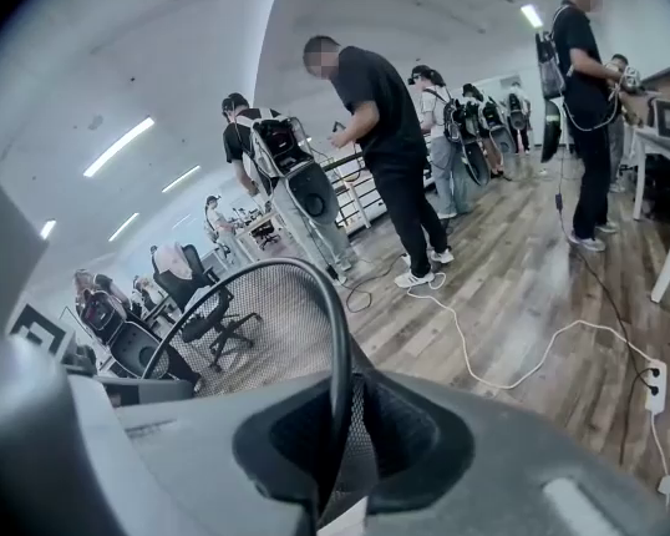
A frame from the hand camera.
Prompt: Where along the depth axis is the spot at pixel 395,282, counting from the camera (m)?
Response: around 1.38m

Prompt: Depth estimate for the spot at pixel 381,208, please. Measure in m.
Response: around 2.80m

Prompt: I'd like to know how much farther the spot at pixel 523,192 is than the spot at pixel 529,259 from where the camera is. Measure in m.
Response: around 0.66m

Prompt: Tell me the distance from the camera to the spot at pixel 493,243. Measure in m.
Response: around 1.17m

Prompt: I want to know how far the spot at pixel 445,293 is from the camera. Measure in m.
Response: around 1.06m

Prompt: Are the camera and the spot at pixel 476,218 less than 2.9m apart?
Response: yes

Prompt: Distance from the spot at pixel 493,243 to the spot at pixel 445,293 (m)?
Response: around 0.67m

